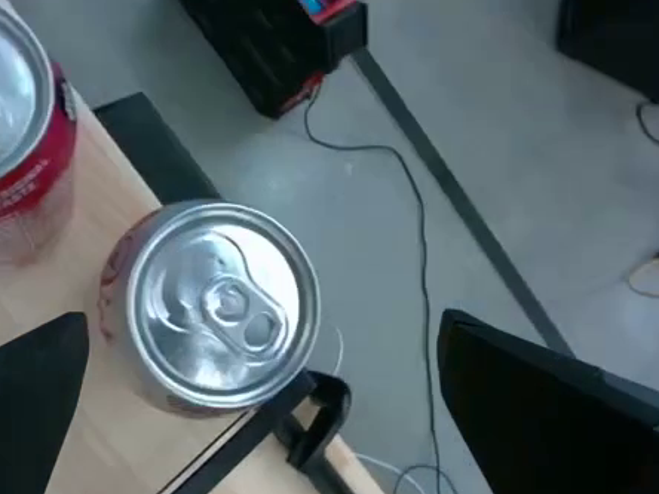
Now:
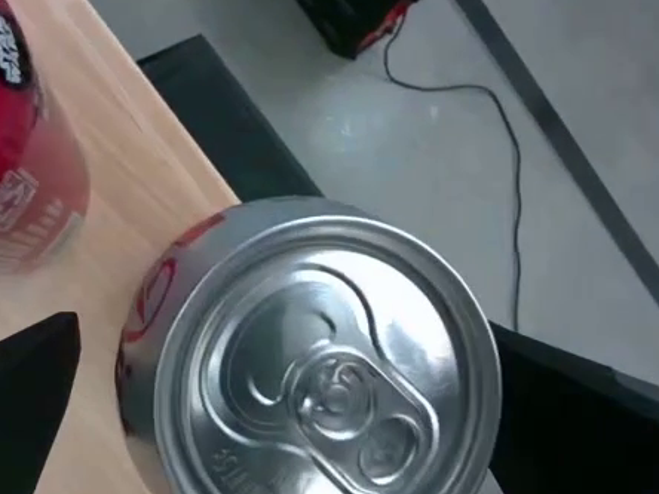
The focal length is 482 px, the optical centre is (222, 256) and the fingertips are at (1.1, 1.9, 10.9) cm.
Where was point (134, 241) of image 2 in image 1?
[100, 242]
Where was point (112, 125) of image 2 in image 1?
[92, 158]
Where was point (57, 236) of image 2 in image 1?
[54, 235]
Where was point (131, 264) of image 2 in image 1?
[97, 259]
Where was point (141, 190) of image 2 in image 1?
[113, 208]
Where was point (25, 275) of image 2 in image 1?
[19, 268]
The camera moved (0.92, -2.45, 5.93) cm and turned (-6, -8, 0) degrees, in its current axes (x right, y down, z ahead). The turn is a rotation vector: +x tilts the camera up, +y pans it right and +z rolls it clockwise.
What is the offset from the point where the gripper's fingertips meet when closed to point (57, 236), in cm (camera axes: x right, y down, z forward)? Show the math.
Same point in image 1: (54, 235)
Lens distortion: small
With the camera's turn undone = (54, 235) rotated by (6, 8, 0) degrees = (125, 186)
Disparity in x = 125 - 57 = 68 px
Pixels from centre = 125 - 222 = -97 px
Depth = (focal length * move right - pixels from centre * move ahead) / disparity = (482 * 0.92 - (-97) * 5.93) / 68 = (443.44 - (-575.21)) / 68 = 1018.65 / 68 = 15.0 cm
Right of the camera = (x - centre x) * depth / focal length = (57 - 222) * 15.0 / 482 = -5.1 cm
Down from the camera = (y - centre y) * depth / focal length = (236 - 256) * 15.0 / 482 = -0.6 cm
Offset = (right, down, depth) - fingertips = (-5.1, -0.6, 15.0) - (1.1, 1.9, 10.9) = (-6.2, -2.5, 4.1) cm
Between the fingers? no
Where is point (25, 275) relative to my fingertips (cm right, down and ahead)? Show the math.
Same point in image 1: (19, 268)
Lens distortion: small
With the camera's turn undone = (19, 268) rotated by (6, 8, 0) degrees = (94, 218)
Disparity in x = 94 - 25 = 69 px
Pixels from centre = 94 - 222 = -128 px
Depth = (focal length * move right - pixels from centre * move ahead) / disparity = (482 * 0.92 - (-128) * 5.93) / 69 = (443.44 - (-759.04)) / 69 = 1202.48 / 69 = 17.4 cm
Right of the camera = (x - centre x) * depth / focal length = (25 - 222) * 17.4 / 482 = -7.1 cm
Down from the camera = (y - centre y) * depth / focal length = (275 - 256) * 17.4 / 482 = 0.7 cm
Offset = (right, down, depth) - fingertips = (-7.1, 0.7, 17.4) - (1.1, 1.9, 10.9) = (-8.2, -1.2, 6.5) cm
Between the fingers? no
